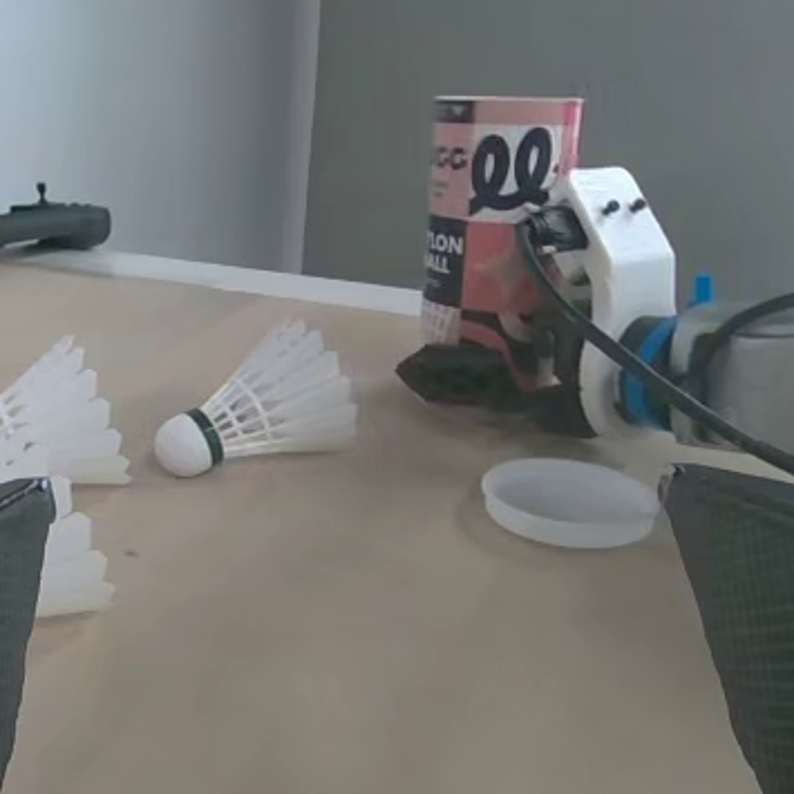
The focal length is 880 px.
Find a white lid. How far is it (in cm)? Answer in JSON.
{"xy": [553, 499], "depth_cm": 35.8}
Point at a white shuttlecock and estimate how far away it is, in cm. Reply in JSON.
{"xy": [285, 403], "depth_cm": 37.6}
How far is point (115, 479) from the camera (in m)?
0.347
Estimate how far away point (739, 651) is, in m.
0.084
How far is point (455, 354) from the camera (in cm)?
44.0
